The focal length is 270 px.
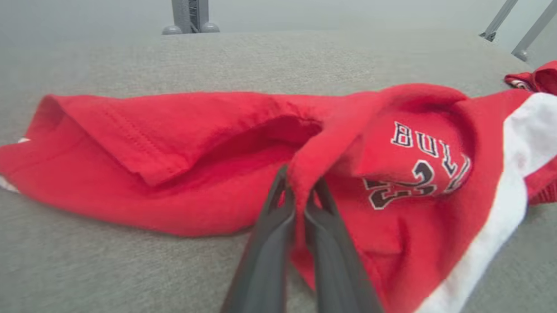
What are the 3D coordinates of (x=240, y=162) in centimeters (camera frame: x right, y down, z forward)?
(-2.3, 0.4, 17.2)

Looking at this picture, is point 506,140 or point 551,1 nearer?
point 506,140

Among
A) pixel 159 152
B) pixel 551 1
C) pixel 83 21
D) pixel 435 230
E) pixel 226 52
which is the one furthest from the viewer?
pixel 551 1

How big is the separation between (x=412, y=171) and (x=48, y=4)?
0.624 meters

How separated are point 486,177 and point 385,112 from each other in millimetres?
61

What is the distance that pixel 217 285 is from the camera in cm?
14.3

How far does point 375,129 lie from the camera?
11.6cm

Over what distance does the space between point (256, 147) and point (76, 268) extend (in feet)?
0.357

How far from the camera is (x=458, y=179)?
122 mm

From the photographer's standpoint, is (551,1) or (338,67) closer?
(338,67)

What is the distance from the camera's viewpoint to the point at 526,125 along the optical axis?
0.508ft

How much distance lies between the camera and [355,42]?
385 mm

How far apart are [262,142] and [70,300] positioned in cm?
12.0

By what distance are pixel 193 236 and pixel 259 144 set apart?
64 mm

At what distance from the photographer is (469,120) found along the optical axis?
142mm

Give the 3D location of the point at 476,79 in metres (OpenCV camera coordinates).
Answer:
(0.285, -0.111, 0.365)

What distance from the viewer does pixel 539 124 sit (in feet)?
0.504

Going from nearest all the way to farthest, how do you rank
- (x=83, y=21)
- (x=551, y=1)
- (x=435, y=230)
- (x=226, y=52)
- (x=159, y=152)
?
(x=435, y=230), (x=159, y=152), (x=226, y=52), (x=83, y=21), (x=551, y=1)

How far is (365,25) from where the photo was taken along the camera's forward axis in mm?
740

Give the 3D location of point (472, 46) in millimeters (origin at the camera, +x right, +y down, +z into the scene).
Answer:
(374, -213, 487)

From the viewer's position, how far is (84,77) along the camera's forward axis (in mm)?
237

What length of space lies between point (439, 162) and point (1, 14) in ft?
2.178

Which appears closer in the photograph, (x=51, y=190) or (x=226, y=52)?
(x=51, y=190)
